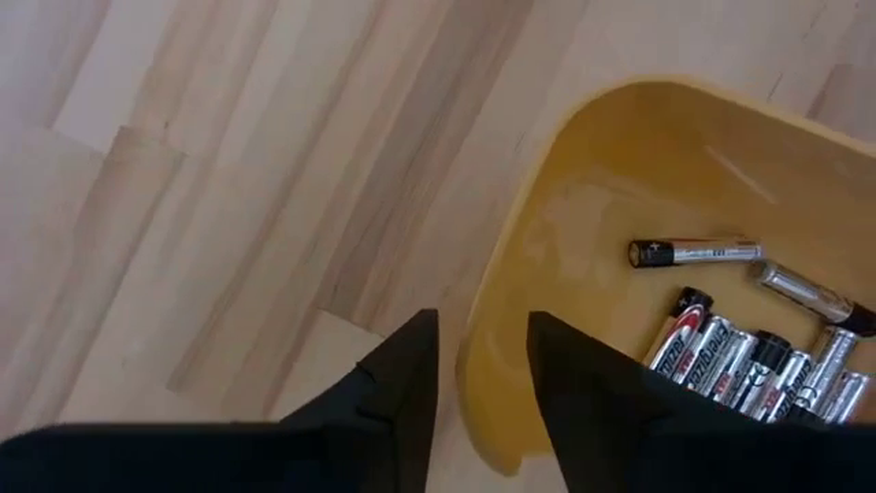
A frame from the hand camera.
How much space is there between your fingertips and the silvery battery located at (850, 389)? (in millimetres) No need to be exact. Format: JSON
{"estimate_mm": 144}

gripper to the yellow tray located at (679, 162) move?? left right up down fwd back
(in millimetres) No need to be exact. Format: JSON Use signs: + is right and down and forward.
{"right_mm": 71, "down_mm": -33, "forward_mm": 54}

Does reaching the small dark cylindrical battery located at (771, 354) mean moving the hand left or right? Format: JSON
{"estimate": "right"}

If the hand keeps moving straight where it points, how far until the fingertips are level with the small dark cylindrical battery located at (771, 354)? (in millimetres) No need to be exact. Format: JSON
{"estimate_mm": 36}

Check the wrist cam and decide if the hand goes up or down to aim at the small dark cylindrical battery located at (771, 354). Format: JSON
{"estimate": "down"}

